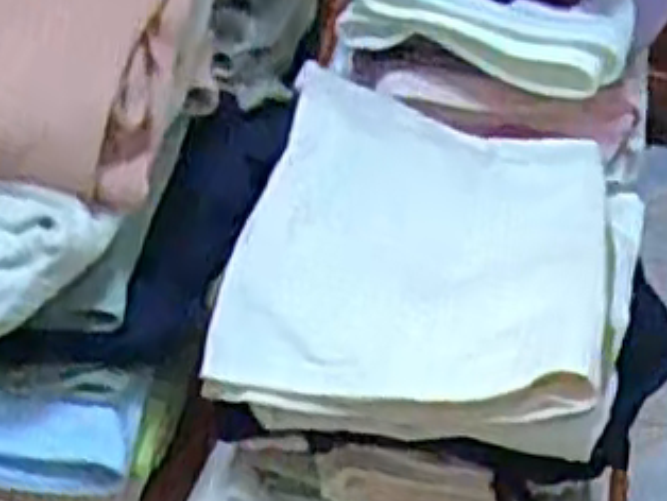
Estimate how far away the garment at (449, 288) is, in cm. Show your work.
Opposite edges: (222, 276), (617, 387)
Actual span ≈ 23.7 cm
Apparent span = sqrt((617 - 222)^2 + (387 - 276)^2) = 410 px
Focal length ≈ 1270 px
Depth = focal length * actual span / apparent span = 1270 * 23.7 / 410 = 73.4 cm
